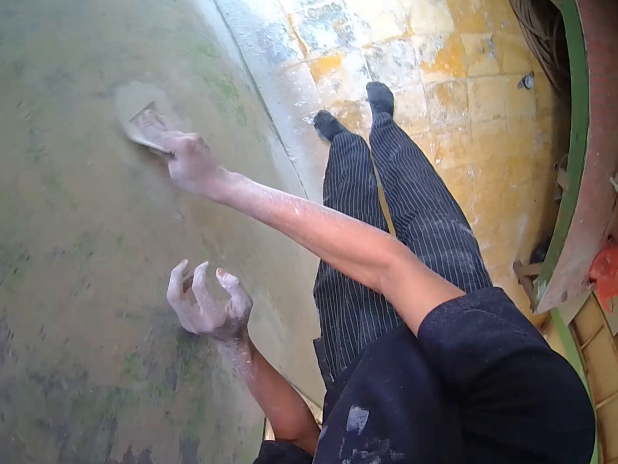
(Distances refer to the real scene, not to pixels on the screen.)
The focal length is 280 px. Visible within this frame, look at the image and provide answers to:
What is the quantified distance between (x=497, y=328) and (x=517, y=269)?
1833 millimetres

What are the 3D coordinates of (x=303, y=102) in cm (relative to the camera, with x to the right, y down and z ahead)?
(-1.5, -49.4, 98.8)

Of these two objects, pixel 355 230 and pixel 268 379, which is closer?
pixel 355 230

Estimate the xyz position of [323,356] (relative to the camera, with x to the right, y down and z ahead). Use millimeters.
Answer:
(32, 250, 524)

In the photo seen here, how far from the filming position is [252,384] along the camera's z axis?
1.154ft

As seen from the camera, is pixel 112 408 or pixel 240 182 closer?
pixel 112 408

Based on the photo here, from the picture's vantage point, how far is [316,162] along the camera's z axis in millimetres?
1163

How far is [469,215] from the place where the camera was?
1.313 m

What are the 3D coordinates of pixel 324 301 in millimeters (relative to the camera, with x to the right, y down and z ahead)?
(35, 151, 593)

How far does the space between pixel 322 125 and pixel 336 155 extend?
147mm

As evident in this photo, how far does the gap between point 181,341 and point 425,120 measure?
1127 mm

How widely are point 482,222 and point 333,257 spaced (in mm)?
1359

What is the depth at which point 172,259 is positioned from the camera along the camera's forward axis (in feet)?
1.106

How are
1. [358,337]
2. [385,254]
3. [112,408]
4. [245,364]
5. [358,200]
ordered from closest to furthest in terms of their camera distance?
[112,408]
[385,254]
[245,364]
[358,337]
[358,200]

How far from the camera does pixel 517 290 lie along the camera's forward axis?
1636 millimetres

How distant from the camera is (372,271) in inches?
12.64

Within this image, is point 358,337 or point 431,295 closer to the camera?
point 431,295

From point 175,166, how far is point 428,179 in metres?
0.605

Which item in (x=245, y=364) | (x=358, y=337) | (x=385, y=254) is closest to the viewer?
(x=385, y=254)

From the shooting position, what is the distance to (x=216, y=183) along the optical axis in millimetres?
340

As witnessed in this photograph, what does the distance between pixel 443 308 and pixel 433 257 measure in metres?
0.282

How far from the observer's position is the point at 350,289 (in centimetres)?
54.1

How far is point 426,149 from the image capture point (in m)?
1.100
